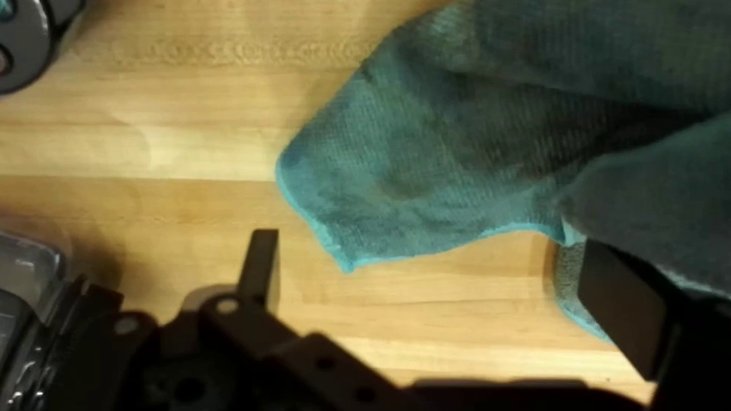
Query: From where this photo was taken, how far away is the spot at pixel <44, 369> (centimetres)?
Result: 21.2 centimetres.
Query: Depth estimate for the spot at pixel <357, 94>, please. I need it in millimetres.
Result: 183 millimetres.
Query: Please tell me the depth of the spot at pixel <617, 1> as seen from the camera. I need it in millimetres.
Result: 125 millimetres.
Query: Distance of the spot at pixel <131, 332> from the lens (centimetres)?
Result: 10.1 centimetres.
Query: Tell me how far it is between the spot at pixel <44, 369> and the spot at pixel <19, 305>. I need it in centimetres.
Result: 2.7 centimetres.
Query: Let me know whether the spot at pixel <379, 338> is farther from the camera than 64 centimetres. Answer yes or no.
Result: No.
